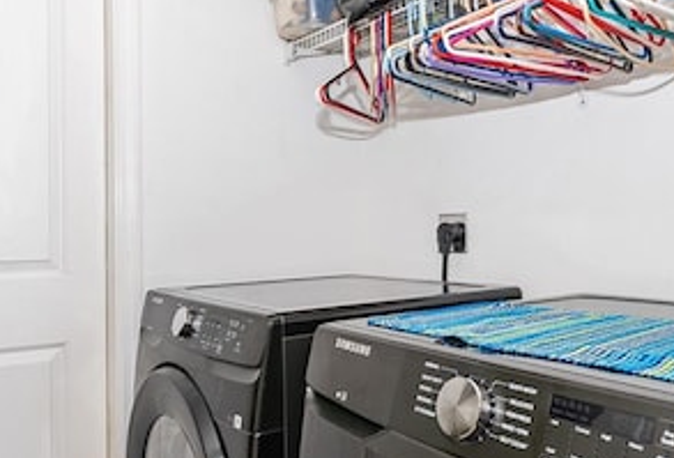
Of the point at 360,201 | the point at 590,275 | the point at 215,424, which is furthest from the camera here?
the point at 360,201

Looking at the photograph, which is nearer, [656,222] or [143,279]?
[656,222]

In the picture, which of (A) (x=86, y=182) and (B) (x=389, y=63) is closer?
(B) (x=389, y=63)

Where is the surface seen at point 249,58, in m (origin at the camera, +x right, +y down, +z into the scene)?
(-0.26, -0.51, 2.12)

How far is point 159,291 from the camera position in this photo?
5.70ft

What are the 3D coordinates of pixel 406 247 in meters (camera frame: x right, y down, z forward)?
(0.21, 0.05, 2.14)

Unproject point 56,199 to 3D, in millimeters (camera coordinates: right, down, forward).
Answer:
(-735, -80, 1893)

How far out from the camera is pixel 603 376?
0.69 metres

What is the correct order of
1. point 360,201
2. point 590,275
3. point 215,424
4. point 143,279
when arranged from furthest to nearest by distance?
point 360,201 > point 143,279 > point 590,275 > point 215,424

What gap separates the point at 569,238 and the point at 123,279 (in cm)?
115

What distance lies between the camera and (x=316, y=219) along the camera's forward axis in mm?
2224

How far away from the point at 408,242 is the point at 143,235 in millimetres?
763

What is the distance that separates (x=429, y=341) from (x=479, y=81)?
85cm

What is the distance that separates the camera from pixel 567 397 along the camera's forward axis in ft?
2.19

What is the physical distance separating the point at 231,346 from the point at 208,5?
1149 millimetres

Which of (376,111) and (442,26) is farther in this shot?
(376,111)

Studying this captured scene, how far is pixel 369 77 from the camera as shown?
2.14 m

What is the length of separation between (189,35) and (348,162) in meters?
0.62

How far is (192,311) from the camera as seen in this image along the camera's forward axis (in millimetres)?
1484

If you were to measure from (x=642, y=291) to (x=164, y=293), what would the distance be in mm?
1068

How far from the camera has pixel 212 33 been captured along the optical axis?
2055 mm

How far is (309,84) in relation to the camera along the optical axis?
2248mm

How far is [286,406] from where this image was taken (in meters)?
1.22
